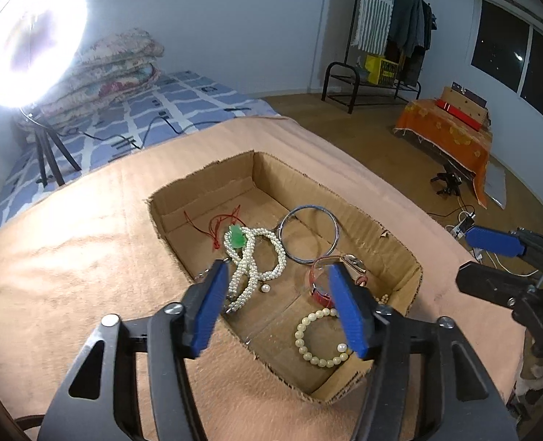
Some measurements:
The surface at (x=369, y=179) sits 38cm from the camera.
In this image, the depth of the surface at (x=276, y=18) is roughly 118cm.
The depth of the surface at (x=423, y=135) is 120cm.
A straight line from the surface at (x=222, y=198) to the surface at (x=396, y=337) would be 27cm long.
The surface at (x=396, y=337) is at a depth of 6cm.
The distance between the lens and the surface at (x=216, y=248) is 25cm.
